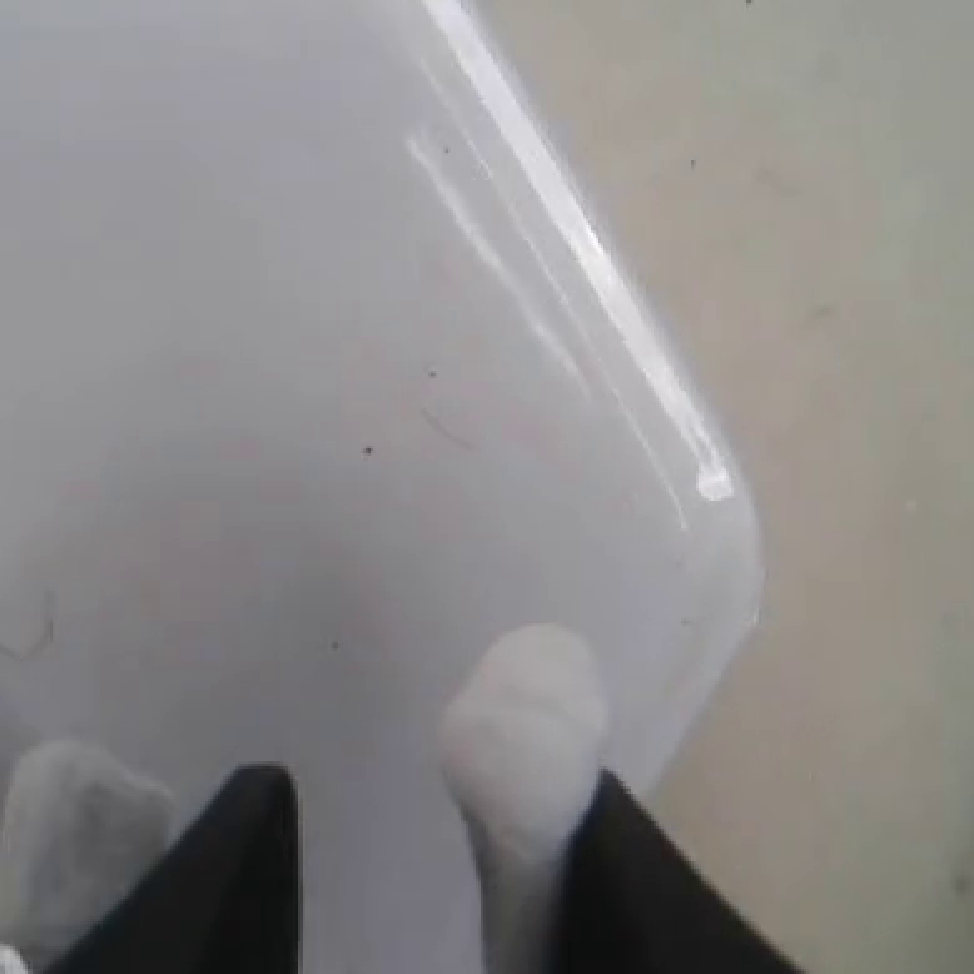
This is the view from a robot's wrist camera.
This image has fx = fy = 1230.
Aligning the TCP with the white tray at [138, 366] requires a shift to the left.
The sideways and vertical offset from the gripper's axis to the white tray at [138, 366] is 4 centimeters to the left and 3 centimeters up.
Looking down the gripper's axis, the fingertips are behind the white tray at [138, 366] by 8 centimeters.
